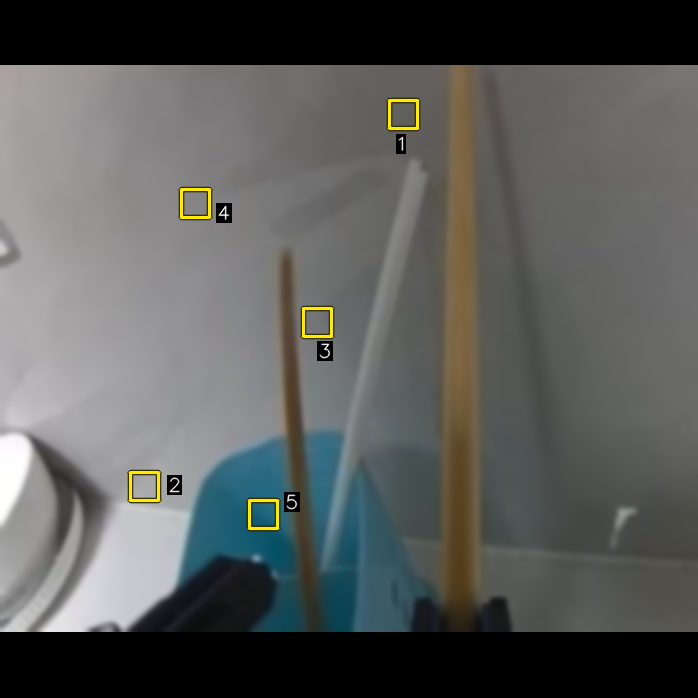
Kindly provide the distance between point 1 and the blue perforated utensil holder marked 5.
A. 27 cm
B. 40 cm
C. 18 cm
C
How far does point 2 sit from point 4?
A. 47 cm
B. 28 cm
B
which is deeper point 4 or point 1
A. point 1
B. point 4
B
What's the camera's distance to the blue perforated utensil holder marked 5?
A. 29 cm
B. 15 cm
A
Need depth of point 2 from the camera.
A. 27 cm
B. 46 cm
B
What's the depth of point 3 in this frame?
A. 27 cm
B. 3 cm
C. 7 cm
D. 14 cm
A
